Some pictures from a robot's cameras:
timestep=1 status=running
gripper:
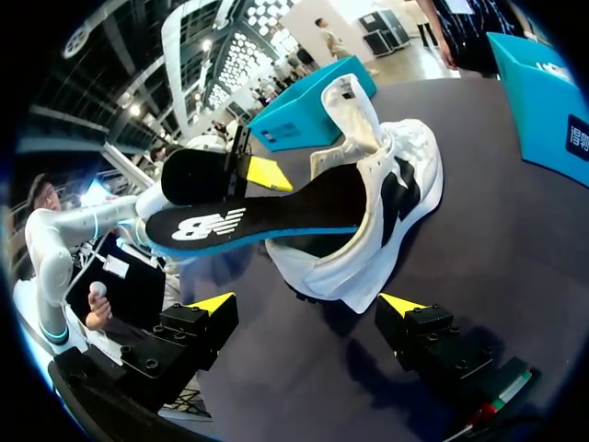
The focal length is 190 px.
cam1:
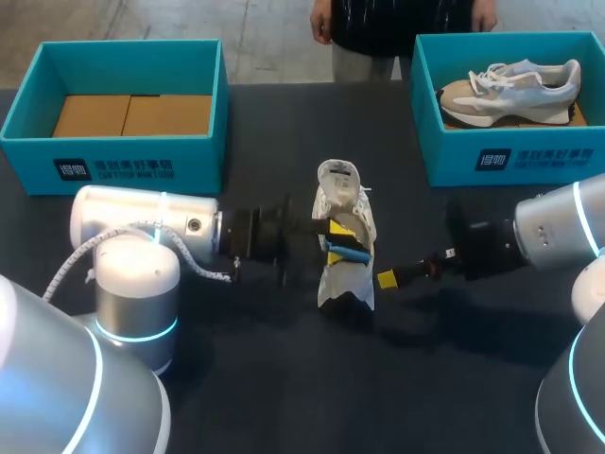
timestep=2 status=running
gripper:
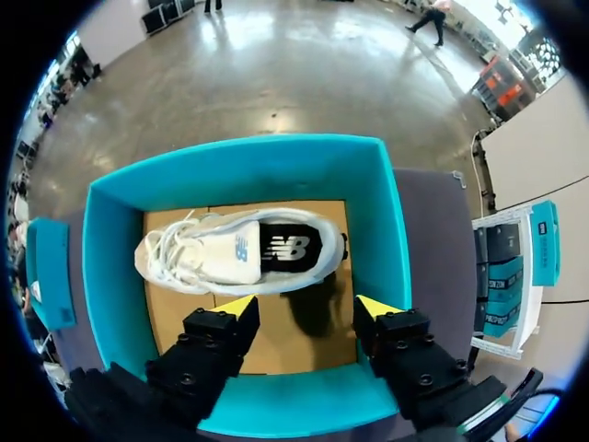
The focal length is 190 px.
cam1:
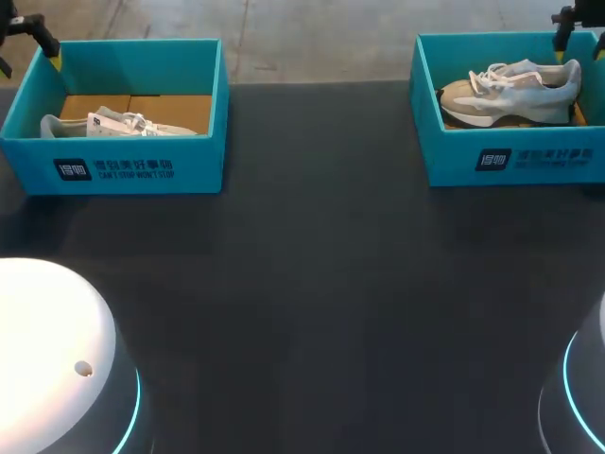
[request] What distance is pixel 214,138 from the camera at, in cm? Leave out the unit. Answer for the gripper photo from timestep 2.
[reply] 114.2
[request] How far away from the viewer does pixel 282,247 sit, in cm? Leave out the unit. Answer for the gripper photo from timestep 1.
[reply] 15.8
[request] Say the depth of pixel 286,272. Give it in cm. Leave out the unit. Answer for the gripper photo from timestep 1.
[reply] 15.8
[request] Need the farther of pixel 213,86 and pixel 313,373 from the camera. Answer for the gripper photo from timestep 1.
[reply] pixel 213,86
